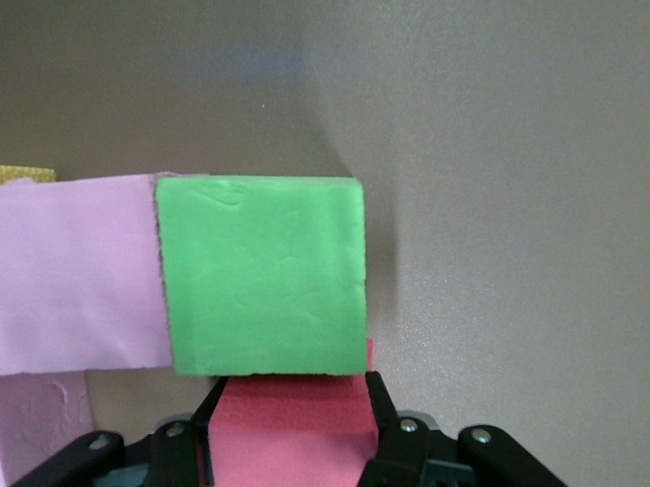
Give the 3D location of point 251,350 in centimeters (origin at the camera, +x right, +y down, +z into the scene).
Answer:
(-2.3, 3.2, 11.9)

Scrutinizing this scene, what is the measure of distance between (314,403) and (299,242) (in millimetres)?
52

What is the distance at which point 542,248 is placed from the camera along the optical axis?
175 millimetres

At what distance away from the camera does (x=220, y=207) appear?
0.113 meters

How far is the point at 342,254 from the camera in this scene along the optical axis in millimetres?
114

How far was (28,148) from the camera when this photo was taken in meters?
0.171

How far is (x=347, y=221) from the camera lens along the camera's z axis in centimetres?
11.3

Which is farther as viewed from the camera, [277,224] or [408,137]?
[408,137]

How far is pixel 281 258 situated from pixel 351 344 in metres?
0.034

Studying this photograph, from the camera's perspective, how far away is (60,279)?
0.116 m

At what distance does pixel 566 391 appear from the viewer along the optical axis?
18.6cm

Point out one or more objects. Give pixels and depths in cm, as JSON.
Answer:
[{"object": "yellow block", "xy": [25, 174], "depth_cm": 14.9}, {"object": "red block", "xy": [288, 432], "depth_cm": 11.3}, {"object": "pink block", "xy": [81, 274], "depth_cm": 11.6}, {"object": "green block", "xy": [262, 274], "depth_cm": 11.5}]

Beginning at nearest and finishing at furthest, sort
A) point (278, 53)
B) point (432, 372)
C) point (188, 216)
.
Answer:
point (188, 216)
point (278, 53)
point (432, 372)

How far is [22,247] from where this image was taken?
11.5 centimetres

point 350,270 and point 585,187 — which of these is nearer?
point 350,270

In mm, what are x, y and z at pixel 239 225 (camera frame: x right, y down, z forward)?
(-25, -6, 114)

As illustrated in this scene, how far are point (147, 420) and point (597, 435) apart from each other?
22.0 centimetres

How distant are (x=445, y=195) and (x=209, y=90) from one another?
0.111 metres
